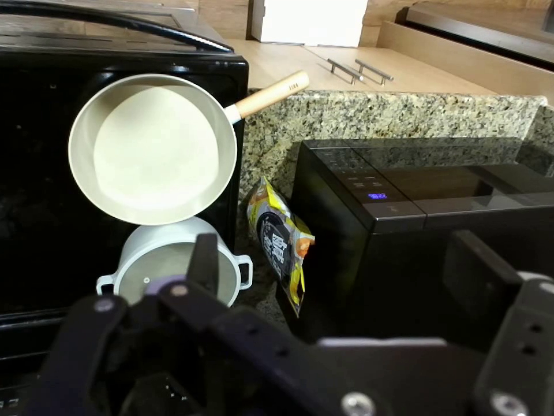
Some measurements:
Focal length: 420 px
the surface at (407, 244) vs the surface at (442, 91) farther	The surface at (442, 91)
measured depth of the surface at (187, 296)	11.1 cm
depth of the surface at (324, 354)	9.0 cm
the surface at (202, 118) depth	81.9 cm
